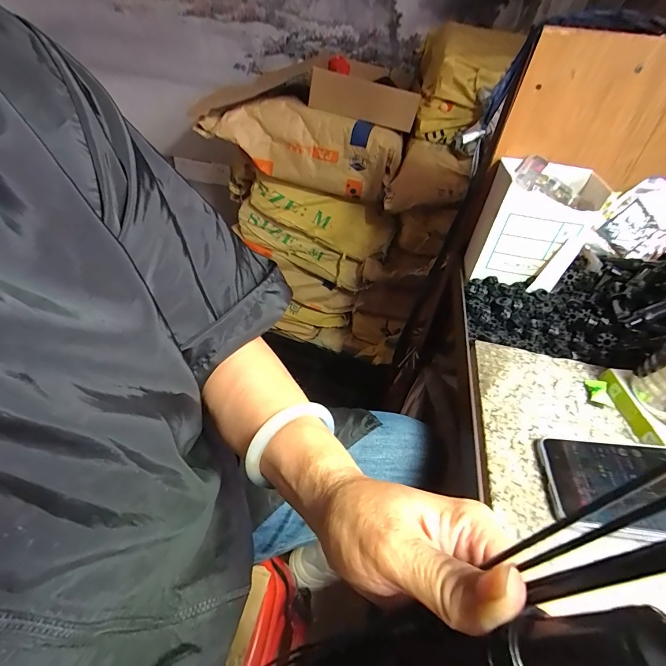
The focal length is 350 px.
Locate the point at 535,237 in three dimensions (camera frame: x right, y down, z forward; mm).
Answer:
(265, -125, 461)

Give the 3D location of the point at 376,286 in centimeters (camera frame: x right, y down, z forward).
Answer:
(14.4, -15.7, 118.2)

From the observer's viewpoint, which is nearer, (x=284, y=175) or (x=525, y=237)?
(x=525, y=237)

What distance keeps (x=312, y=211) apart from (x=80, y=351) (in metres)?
0.978

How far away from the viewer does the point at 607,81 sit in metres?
0.405

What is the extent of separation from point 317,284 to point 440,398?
674 millimetres

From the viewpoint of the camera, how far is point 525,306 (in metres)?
0.462

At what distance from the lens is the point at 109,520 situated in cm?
17.6

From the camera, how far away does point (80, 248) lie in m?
0.165

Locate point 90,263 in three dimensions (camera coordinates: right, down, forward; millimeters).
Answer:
(-117, -34, 170)

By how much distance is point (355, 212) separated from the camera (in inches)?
41.64

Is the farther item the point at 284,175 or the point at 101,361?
the point at 284,175

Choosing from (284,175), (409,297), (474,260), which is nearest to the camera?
(474,260)

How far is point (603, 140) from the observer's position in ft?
1.464

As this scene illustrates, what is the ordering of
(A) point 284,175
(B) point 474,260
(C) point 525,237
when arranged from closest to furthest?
(C) point 525,237 → (B) point 474,260 → (A) point 284,175

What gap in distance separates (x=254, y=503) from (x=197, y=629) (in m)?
0.120

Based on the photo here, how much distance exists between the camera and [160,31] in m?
1.350

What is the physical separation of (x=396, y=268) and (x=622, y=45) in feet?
2.189

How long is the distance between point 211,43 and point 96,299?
1591 millimetres

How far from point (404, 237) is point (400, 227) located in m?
0.032

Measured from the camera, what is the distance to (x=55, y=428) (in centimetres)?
16.0

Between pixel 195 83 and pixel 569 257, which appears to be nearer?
pixel 569 257

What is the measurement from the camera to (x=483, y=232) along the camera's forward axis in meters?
0.490
